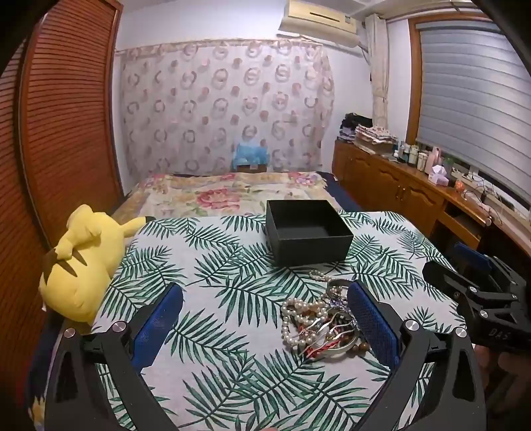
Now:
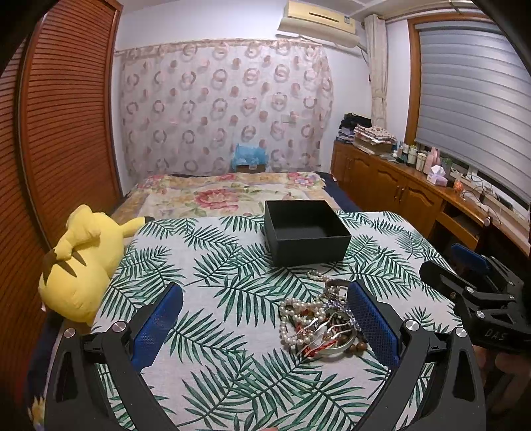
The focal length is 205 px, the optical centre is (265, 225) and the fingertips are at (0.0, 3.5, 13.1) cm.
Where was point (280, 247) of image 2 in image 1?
[281, 247]
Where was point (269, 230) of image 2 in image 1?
[271, 230]
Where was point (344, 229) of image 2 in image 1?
[346, 229]
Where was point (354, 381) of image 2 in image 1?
[356, 381]
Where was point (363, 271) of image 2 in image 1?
[365, 270]
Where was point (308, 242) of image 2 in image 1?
[310, 242]
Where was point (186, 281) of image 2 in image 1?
[187, 281]
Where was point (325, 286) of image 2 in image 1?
[327, 286]
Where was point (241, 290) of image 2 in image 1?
[242, 290]
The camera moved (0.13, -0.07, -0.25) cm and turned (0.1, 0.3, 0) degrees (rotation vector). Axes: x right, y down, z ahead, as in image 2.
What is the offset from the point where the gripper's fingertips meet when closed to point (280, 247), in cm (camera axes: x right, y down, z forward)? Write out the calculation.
In image 1: (281, 247)
Lens distortion: small
Without the rotation = (281, 247) rotated by (-0.1, -0.3, 0) degrees = (280, 247)
Parallax in x = 280 − 280 = 0 px, too small to triangulate
Depth ≈ 30.5 cm
Right of the camera = (x − centre x) × depth / focal length = (280 − 265) × 30.5 / 205 = 2.2 cm
Down from the camera = (y − centre y) × depth / focal length = (247 − 225) × 30.5 / 205 = 3.3 cm
From the fingertips = (right, down, depth) − fingertips = (2.2, 3.3, 30.5) − (0.0, 3.5, 13.1) = (2.2, -0.2, 17.4) cm
Is that point where the fingertips would close? no
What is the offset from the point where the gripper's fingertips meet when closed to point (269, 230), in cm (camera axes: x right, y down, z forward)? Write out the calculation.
In image 1: (271, 230)
Lens distortion: small
Without the rotation = (271, 230) rotated by (-0.1, -0.3, 0) degrees = (270, 230)
Parallax in x = 270 − 269 = 1 px, too small to triangulate
Depth ≈ 35.4 cm
Right of the camera = (x − centre x) × depth / focal length = (269 − 265) × 35.4 / 205 = 0.7 cm
Down from the camera = (y − centre y) × depth / focal length = (230 − 225) × 35.4 / 205 = 0.9 cm
From the fingertips = (right, down, depth) − fingertips = (0.7, 0.9, 35.4) − (0.0, 3.5, 13.1) = (0.7, -2.6, 22.3) cm
Is that point where the fingertips would close? no
